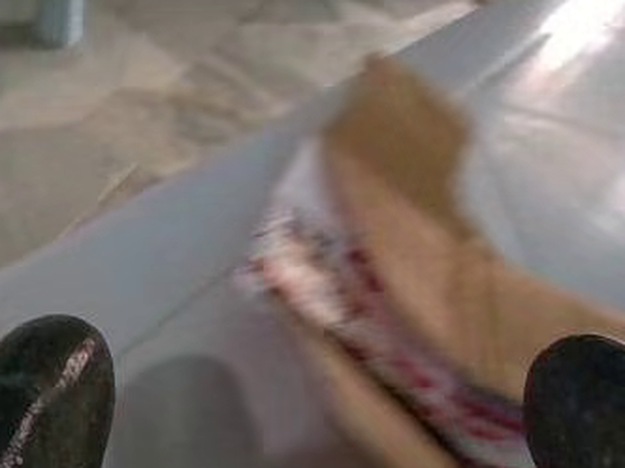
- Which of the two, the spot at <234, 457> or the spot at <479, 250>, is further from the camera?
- the spot at <479, 250>
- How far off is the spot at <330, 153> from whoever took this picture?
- 160 mm
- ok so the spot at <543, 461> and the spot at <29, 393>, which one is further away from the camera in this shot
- the spot at <543, 461>
